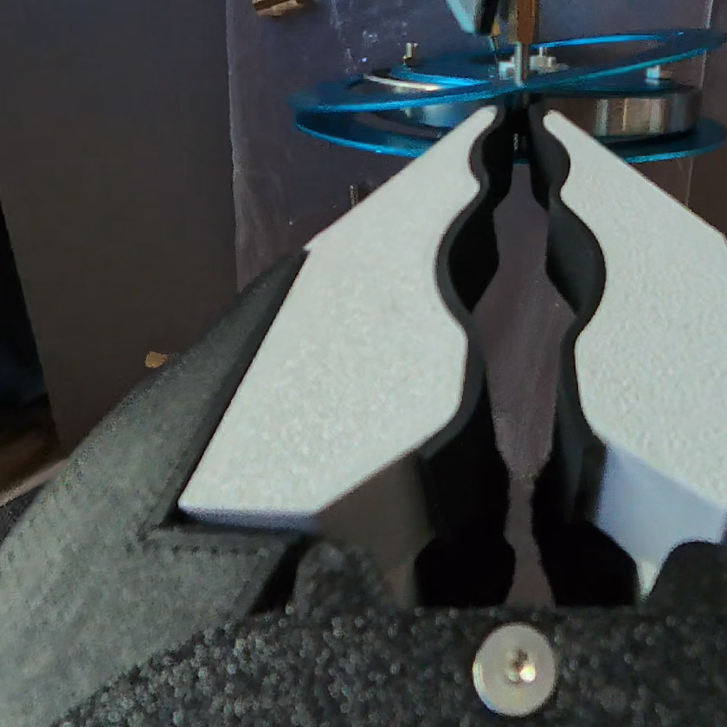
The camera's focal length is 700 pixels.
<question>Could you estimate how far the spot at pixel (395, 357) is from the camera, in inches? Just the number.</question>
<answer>3.3</answer>
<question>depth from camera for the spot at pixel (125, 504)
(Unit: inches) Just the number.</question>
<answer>3.0</answer>
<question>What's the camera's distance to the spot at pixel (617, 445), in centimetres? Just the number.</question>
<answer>6.9</answer>
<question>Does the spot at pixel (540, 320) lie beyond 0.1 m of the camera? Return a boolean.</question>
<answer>True</answer>
